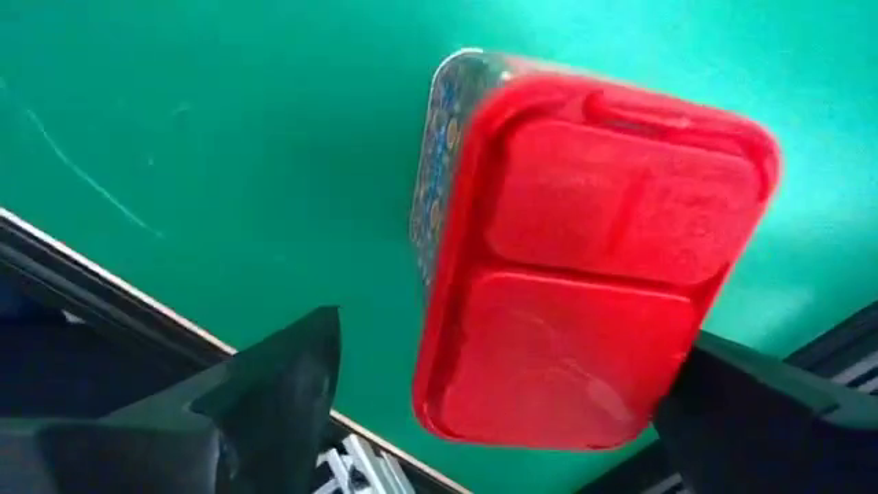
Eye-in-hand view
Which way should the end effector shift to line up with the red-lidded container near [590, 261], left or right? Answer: right
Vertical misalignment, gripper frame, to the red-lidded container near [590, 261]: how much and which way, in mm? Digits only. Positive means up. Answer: 30
